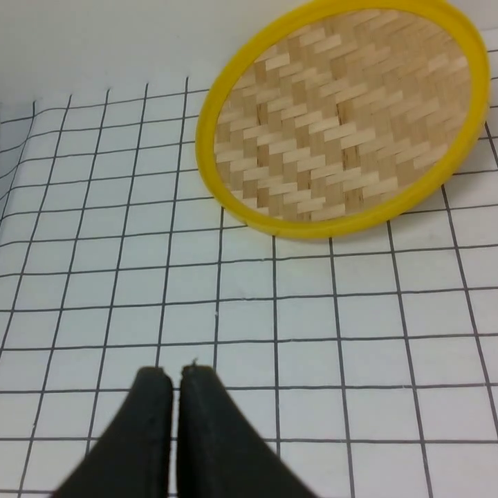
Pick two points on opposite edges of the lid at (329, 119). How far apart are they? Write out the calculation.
Physical size ≈ 26.3 cm
Endpoints: (198, 119), (484, 119)
Size in pixels = 484 − 198 = 286 px
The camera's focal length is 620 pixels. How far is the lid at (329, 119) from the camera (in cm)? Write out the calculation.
Distance from the camera = focal length × physical size ÷ size in pixels = 620 × 26.3 ÷ 286 = 57.0 cm
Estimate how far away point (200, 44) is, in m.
0.69
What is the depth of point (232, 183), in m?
0.60
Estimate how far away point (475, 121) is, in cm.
49.3
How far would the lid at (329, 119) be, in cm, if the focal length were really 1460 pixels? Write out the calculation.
Distance from the camera = focal length × physical size ÷ size in pixels = 1460 × 26.3 ÷ 286 = 134.3 cm
